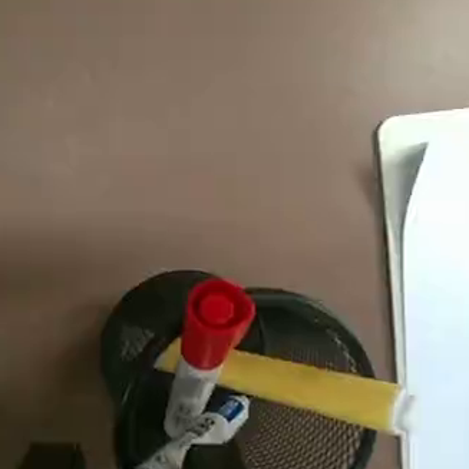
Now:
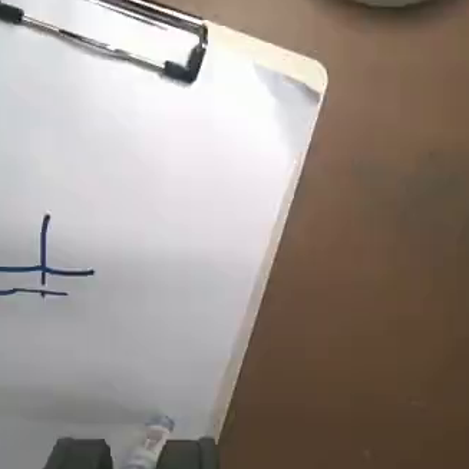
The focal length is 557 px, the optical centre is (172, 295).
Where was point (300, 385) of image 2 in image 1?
out of view
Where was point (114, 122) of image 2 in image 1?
out of view
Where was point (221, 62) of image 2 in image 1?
out of view
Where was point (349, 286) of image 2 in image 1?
out of view
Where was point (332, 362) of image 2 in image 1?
out of view
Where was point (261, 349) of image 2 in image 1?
out of view
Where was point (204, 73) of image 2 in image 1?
out of view
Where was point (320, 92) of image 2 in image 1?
out of view
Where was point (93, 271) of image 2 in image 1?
out of view
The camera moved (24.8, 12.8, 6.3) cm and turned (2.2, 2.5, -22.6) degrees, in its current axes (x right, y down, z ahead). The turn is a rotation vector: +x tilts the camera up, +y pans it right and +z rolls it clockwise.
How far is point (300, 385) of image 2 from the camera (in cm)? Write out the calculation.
Match in image 1: out of view, so can't triangulate
Depth by eye ≈ 29.8 cm
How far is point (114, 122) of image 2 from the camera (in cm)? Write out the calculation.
Match in image 1: out of view, so can't triangulate
Depth by eye ≈ 25.1 cm
